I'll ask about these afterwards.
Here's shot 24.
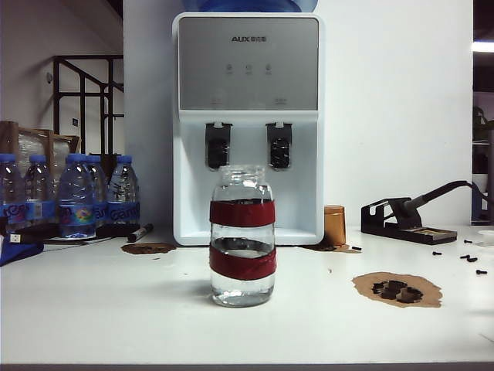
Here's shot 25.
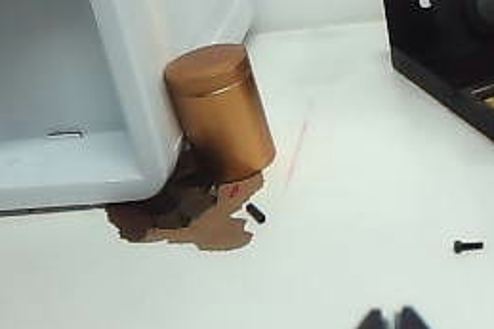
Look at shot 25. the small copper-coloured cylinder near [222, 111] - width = 4.6 centimetres
